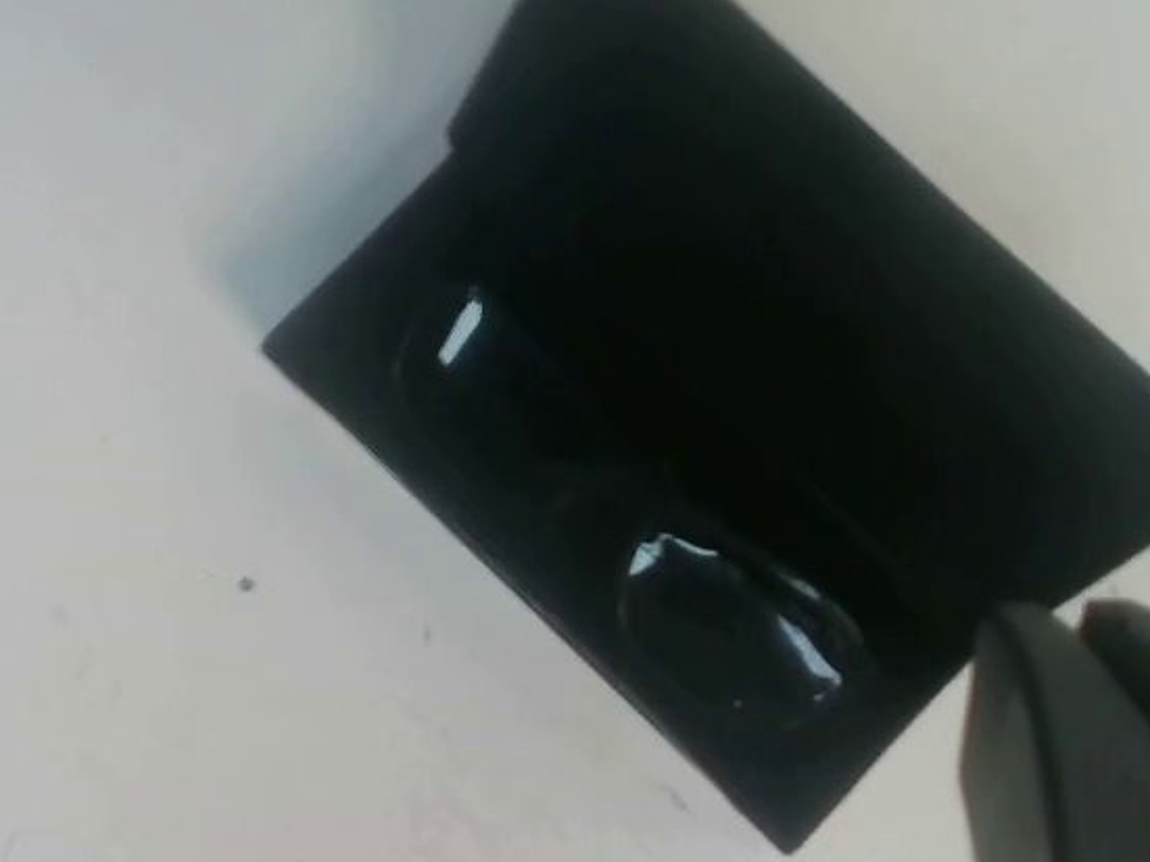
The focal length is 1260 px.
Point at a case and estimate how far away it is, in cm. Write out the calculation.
Position in the image: (1013, 385)
Edge pixels: (538, 612), (926, 180)
Apparent size = sqrt((926 - 538)^2 + (612 - 180)^2) = 581 px
Real size ≈ 12.6 cm
Distance = focal length * real size / apparent size = 1260 * 12.6 / 581 = 27.3 cm
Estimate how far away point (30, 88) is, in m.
0.34
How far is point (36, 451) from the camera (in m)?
0.33
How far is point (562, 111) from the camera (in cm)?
28.7
